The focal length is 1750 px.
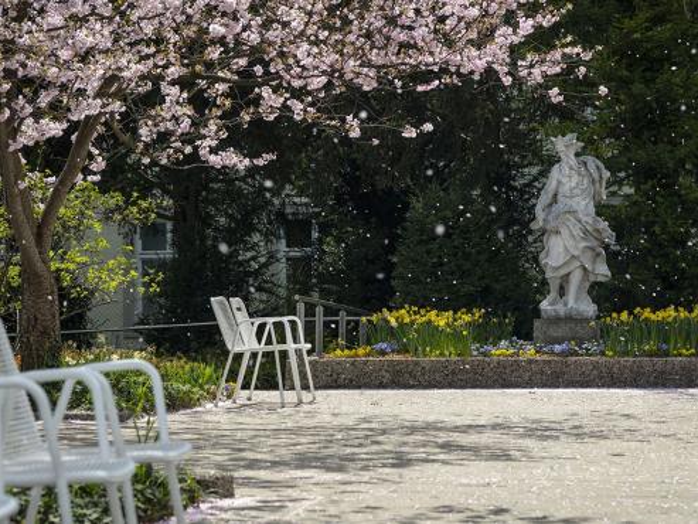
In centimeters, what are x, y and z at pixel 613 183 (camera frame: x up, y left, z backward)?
(109, -367, -2434)

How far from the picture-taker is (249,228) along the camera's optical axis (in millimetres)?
27168

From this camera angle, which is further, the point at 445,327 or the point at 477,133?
the point at 477,133

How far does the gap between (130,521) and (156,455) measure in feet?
0.92

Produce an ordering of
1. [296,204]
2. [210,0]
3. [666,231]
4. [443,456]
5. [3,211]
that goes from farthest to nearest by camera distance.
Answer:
1. [296,204]
2. [666,231]
3. [3,211]
4. [210,0]
5. [443,456]

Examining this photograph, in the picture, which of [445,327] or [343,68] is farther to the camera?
[445,327]

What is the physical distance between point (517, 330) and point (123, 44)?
12.2m

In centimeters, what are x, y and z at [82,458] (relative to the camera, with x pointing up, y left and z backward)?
(-66, 89, -586)

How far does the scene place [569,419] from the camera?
13.8 metres

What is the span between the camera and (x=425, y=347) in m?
19.5

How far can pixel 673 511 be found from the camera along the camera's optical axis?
780 centimetres

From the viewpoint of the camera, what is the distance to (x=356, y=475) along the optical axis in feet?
31.1

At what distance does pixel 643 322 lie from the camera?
64.2 ft

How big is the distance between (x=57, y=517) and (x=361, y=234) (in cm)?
1964

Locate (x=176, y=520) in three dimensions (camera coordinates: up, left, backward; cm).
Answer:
(-101, 68, -688)

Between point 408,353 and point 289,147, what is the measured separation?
7199 millimetres

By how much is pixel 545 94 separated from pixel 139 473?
18.6 metres

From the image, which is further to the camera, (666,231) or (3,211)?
(666,231)

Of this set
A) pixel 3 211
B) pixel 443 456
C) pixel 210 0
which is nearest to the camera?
pixel 443 456

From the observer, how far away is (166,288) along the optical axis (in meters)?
25.4

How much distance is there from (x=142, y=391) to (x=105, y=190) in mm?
13102

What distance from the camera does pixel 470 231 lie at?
79.7ft

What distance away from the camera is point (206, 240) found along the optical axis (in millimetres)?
26447
